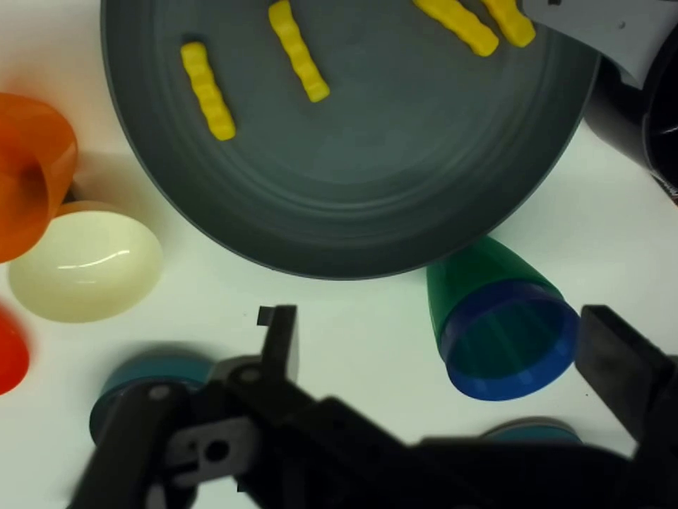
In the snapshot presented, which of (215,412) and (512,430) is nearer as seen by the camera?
(215,412)

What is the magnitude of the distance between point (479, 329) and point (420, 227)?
0.245 feet

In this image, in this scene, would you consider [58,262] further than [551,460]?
Yes

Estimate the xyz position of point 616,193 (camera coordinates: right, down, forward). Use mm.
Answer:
(191, -42, 358)

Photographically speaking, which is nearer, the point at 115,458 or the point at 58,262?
the point at 115,458

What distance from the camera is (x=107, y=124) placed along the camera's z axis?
0.983 ft

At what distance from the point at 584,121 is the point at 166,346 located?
0.329 metres

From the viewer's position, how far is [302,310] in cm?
38.8

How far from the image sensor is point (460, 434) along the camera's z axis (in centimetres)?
48.1

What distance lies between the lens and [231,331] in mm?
391

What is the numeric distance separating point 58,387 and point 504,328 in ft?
1.102

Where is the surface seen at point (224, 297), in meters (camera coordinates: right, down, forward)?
(-0.083, 0.031, 0.374)

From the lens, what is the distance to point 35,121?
255mm

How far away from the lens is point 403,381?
43.8 centimetres

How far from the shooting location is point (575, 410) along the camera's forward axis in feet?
1.568

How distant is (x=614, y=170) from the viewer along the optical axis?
0.348m

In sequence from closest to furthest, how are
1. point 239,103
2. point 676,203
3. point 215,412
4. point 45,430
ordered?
point 215,412, point 239,103, point 676,203, point 45,430

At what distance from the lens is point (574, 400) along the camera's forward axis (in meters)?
0.471

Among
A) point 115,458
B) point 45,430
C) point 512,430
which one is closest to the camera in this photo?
point 115,458

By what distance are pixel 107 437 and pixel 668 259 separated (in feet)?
1.372

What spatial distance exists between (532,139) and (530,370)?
13.7 centimetres

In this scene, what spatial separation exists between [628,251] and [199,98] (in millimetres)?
320

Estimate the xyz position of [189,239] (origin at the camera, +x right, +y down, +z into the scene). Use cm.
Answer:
(-10.0, -1.0, 34.6)
